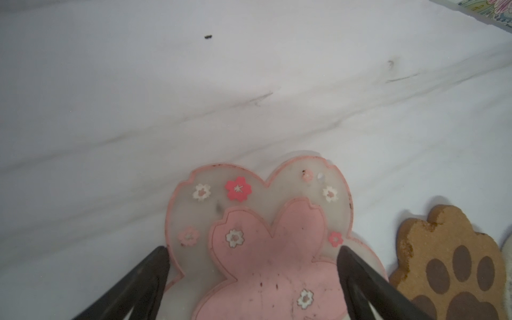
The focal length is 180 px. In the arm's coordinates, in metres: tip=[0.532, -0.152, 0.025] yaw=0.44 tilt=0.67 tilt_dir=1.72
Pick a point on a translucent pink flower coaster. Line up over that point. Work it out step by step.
Translucent pink flower coaster: pixel (255, 235)
Going straight down, the gripper lands at: (247, 251)
Offset right in the picture ~ 0.004 m
Offset up in the picture ~ 0.009 m
Picture right, in the arm's axes = (cos(yaw), sin(yaw)) = (cos(0.44), sin(0.44)) = (0.905, 0.426)
Picture up, in the arm's axes = (-sin(yaw), cos(yaw)) = (-0.426, 0.905)
Move = offset right * picture right + offset up * picture up = 0.004 * (0.905, 0.426) + 0.009 * (-0.426, 0.905) = (0.000, 0.010) m
Goal = tip + move = (0.532, -0.152) + (0.000, 0.010) = (0.532, -0.142) m
Distance to move = sqrt(0.000**2 + 0.010**2) = 0.010 m
Lined up before the move (within 0.02 m)? 0.010 < 0.02, so yes
